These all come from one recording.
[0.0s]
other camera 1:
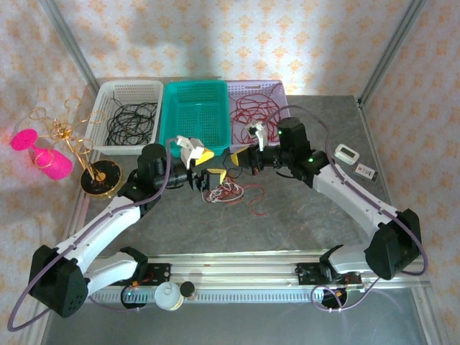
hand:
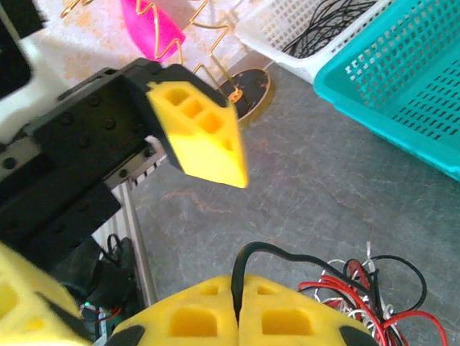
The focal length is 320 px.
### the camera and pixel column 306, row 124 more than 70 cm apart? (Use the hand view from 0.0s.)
no

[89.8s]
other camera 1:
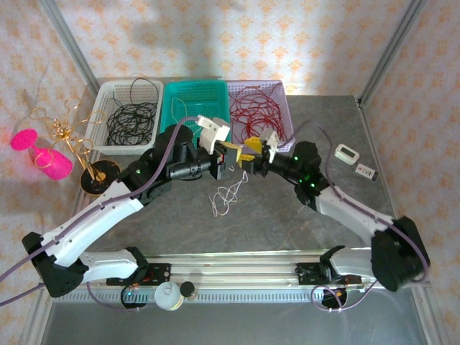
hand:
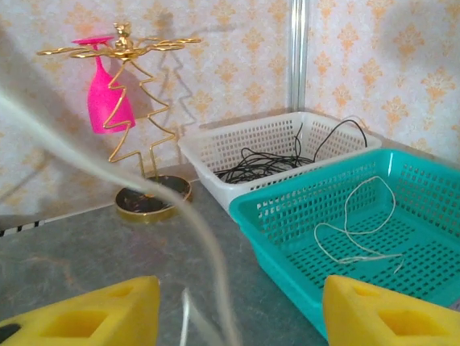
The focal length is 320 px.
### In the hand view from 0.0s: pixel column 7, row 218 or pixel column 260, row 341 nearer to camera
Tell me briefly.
It's pixel column 260, row 341.

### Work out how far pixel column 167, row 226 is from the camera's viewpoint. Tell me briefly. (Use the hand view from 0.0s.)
Close to 54.3 cm.

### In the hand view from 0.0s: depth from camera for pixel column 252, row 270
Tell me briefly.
Estimated at 40.0 cm.

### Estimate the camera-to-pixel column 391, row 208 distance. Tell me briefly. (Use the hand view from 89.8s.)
The depth is 56.2 cm.

